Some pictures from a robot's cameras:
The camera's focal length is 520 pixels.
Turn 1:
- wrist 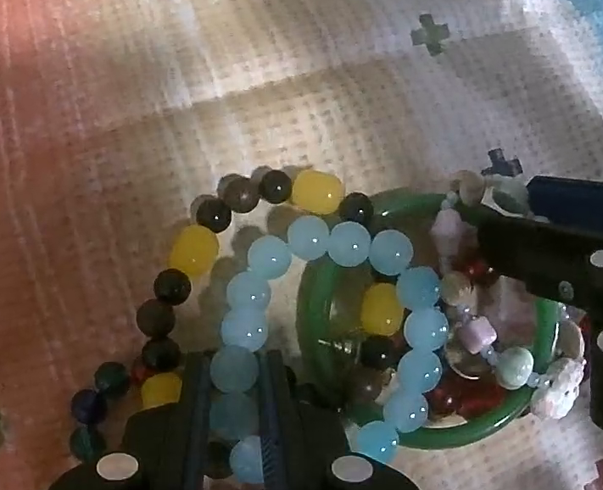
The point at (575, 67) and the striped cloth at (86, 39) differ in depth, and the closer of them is the striped cloth at (86, 39).
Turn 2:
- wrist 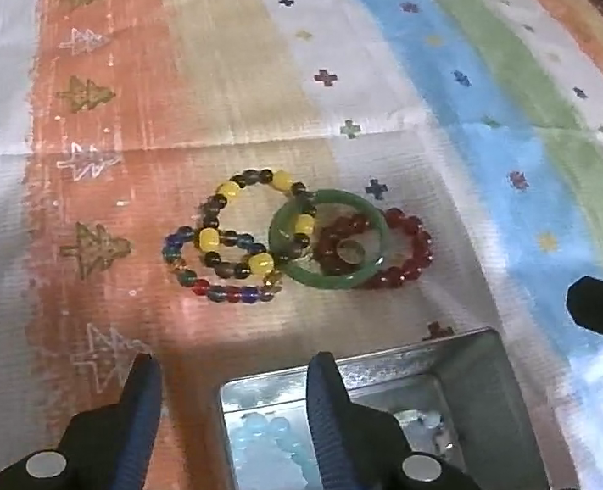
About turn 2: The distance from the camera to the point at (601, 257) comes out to 393 millimetres.
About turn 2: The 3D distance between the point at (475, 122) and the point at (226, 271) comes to 267 millimetres.
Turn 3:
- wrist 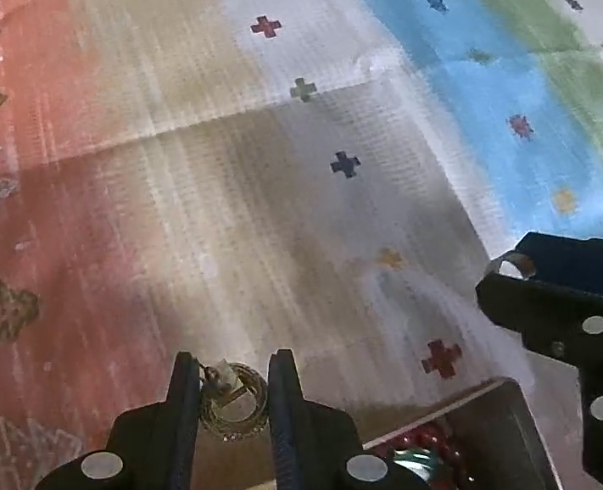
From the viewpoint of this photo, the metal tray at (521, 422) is 173 millimetres away.
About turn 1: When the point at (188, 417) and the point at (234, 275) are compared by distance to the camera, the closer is the point at (188, 417).
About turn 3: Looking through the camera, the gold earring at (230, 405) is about 122 millimetres away.
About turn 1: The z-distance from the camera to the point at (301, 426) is 92 millimetres.
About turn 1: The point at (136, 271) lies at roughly 138 millimetres from the camera.
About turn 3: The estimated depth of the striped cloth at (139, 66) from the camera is 288 millimetres.
